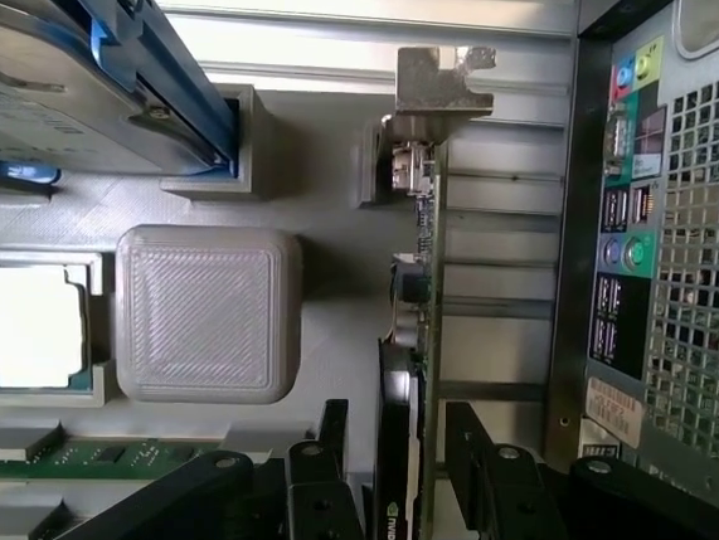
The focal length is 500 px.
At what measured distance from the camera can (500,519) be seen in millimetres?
81

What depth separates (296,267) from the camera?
0.08 m

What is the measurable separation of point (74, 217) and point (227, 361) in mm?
173

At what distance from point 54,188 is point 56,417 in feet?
0.33

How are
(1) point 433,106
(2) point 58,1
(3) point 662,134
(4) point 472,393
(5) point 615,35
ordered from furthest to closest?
(4) point 472,393, (5) point 615,35, (3) point 662,134, (1) point 433,106, (2) point 58,1

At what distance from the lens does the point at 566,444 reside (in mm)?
216

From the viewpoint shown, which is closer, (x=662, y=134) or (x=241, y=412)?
(x=662, y=134)

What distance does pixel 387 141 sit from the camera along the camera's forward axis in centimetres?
13.0

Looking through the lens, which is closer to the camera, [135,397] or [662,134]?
[135,397]

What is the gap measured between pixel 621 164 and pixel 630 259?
0.04 m

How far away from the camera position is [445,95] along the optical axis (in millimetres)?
96

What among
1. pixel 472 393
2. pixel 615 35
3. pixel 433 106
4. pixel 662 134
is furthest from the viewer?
pixel 472 393

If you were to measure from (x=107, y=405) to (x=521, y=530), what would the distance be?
0.20 m

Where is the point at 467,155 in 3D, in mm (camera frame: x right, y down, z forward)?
(49, -52, 225)

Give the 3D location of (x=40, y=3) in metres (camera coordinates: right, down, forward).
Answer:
(-0.047, -0.040, 0.073)

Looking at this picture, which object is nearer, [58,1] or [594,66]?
[58,1]

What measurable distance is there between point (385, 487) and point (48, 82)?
0.14 meters

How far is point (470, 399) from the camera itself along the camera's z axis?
231 mm

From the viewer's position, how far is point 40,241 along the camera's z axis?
0.21 meters

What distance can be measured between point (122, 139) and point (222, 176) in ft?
0.13

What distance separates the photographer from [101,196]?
0.21 metres

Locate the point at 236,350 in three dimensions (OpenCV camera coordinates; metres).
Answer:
(-0.019, 0.012, 0.076)

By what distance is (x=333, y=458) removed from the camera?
4.20 inches
